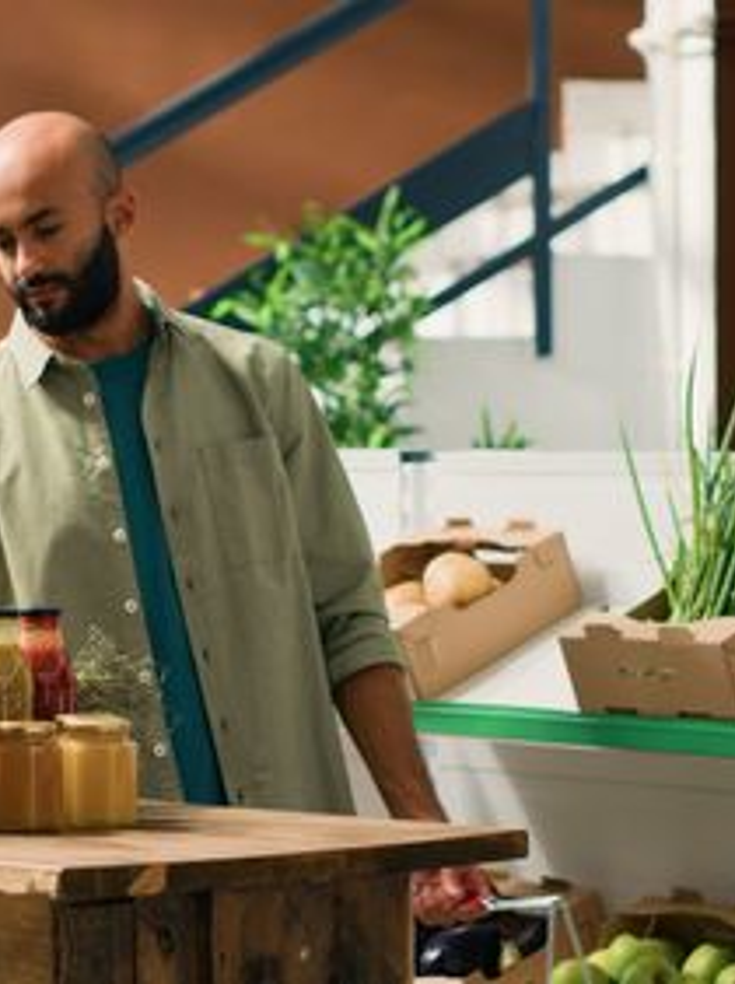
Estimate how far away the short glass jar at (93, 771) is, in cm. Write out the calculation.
Endpoints: (98, 713), (98, 829)
True size ~ 10.1 cm
Apparent size = 829 - 713 = 116 px
Focal length ~ 3390 px
Depth = focal length * true size / apparent size = 3390 * 10.1 / 116 = 295.2 cm
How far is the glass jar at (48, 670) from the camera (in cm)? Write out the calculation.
Endpoints: (38, 607), (53, 719)
True size ~ 10.3 cm
Apparent size = sqrt((53 - 38)**2 + (719 - 607)**2) = 113 px
Depth = focal length * true size / apparent size = 3390 * 10.3 / 113 = 309.0 cm
